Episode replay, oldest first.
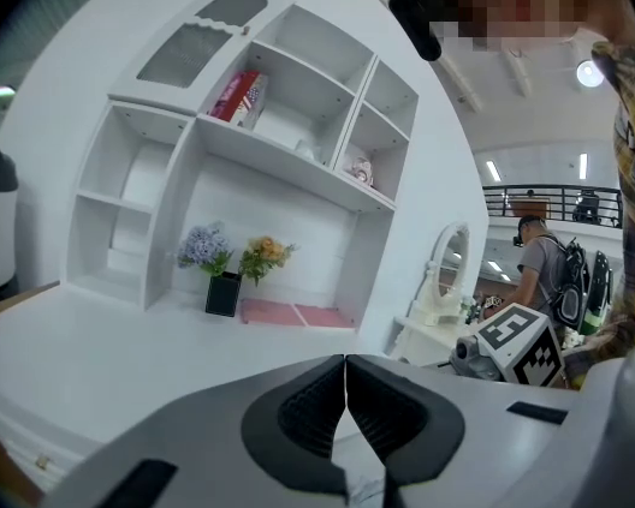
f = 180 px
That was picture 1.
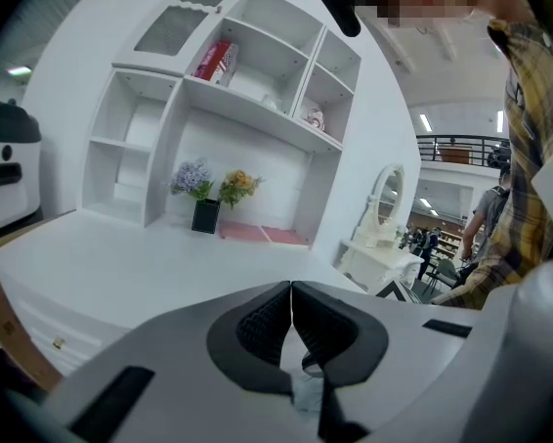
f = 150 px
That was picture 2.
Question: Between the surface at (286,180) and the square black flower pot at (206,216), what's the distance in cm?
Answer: ~46.7 cm

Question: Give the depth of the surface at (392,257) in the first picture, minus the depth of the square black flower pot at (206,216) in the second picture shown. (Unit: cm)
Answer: 47.3 cm

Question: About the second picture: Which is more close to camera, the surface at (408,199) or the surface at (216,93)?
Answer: The surface at (216,93)

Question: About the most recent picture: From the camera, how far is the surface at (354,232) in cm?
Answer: ~119.5 cm

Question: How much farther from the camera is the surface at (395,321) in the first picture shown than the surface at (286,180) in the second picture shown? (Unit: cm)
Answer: 29.8 cm

